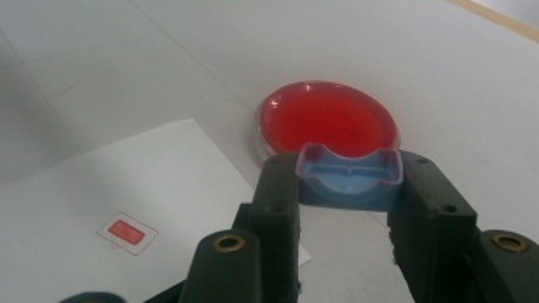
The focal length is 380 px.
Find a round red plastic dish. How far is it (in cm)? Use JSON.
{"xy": [316, 112], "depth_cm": 21.5}
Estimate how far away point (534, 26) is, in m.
1.471
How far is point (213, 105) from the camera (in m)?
0.226
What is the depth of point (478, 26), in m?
0.372
